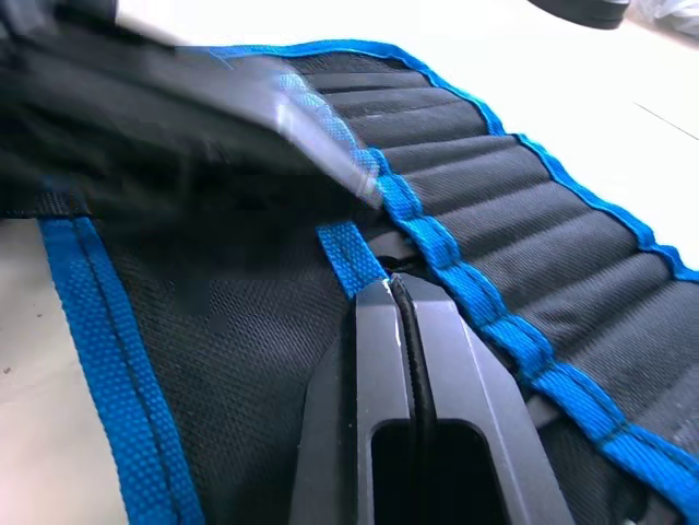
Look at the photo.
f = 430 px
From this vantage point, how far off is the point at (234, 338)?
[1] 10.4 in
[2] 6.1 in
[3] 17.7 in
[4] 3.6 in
4
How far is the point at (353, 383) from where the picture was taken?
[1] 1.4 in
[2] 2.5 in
2
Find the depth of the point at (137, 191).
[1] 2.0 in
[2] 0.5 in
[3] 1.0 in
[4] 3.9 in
4
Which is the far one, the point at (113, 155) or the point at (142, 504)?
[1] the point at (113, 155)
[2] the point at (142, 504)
1
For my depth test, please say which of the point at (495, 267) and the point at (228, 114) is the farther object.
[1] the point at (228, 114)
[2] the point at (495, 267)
2
